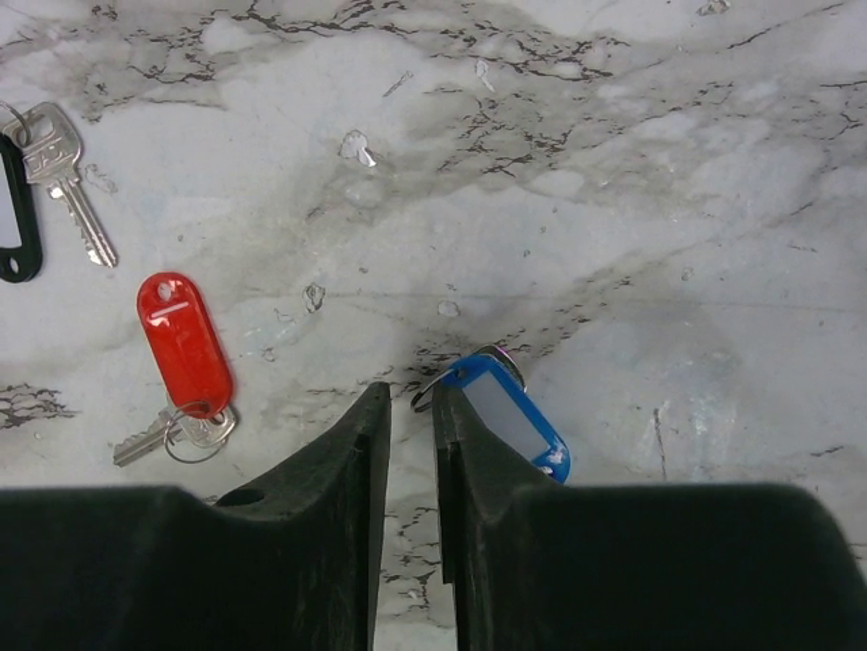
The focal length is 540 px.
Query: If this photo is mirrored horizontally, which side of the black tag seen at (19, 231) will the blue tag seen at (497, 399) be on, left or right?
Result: left
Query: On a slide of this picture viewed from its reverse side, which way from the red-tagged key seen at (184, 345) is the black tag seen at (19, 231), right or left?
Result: right
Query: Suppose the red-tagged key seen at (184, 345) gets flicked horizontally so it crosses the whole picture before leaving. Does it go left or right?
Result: right
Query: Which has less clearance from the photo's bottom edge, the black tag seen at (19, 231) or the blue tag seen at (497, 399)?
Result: the blue tag
